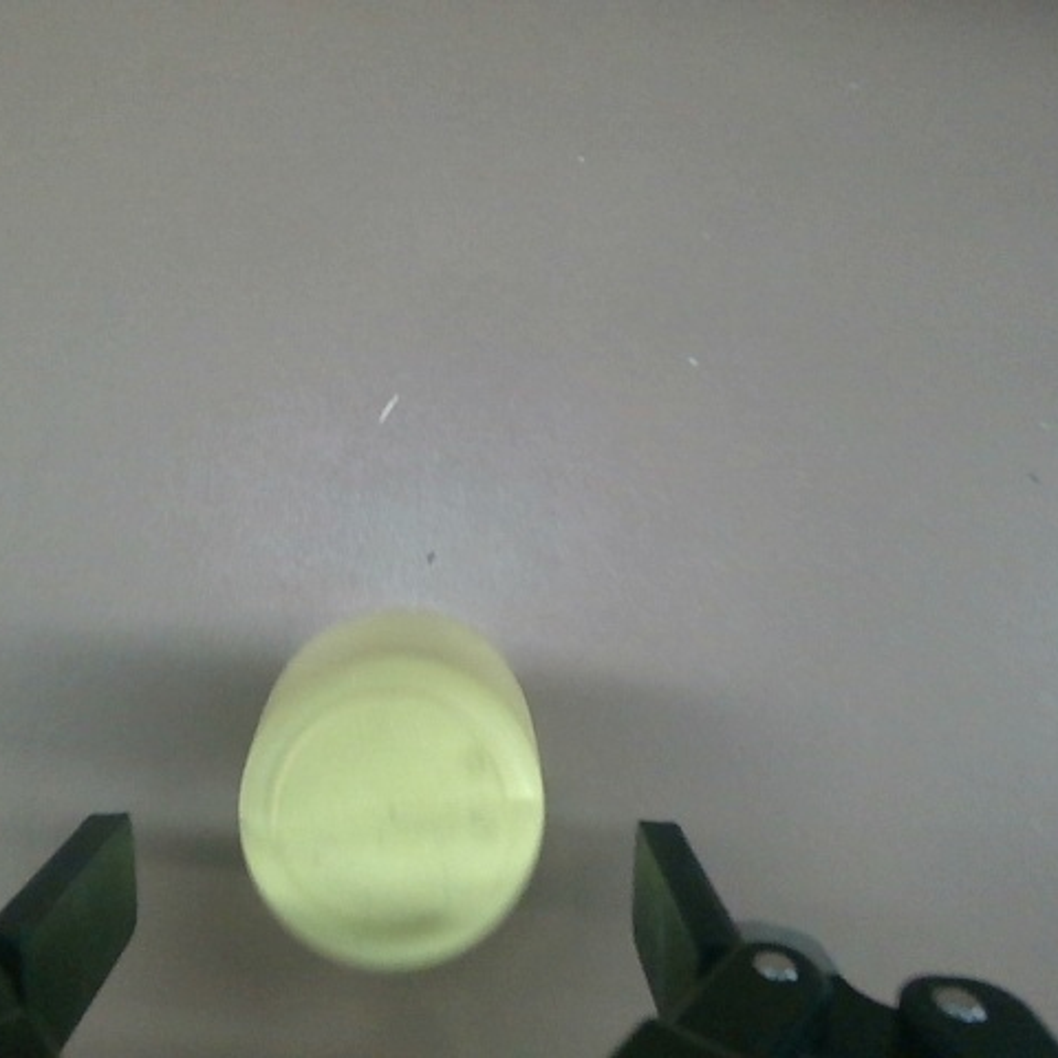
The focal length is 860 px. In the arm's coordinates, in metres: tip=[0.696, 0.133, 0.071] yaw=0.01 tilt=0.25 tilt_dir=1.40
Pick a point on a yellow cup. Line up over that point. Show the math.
Yellow cup: pixel (393, 785)
Going straight down, the gripper lands at: (392, 842)
Offset right in the image ≈ 0.001 m
Offset up in the image ≈ 0.013 m
Image right, in the arm's axes = (cos(yaw), sin(yaw)) = (cos(0.01), sin(0.01)) = (1.000, 0.010)
Image up, in the arm's axes = (-sin(yaw), cos(yaw)) = (-0.010, 1.000)
Move = offset right × image right + offset up × image up = 0.001 × (1.000, 0.010) + 0.013 × (-0.010, 1.000) = (0.001, 0.013) m
Goal = tip + move = (0.696, 0.133) + (0.001, 0.013) = (0.697, 0.146) m
Distance to move = √(0.001² + 0.013²) = 0.013 m
Lined up before moving (within 0.02 m)? 0.013 < 0.02, so yes
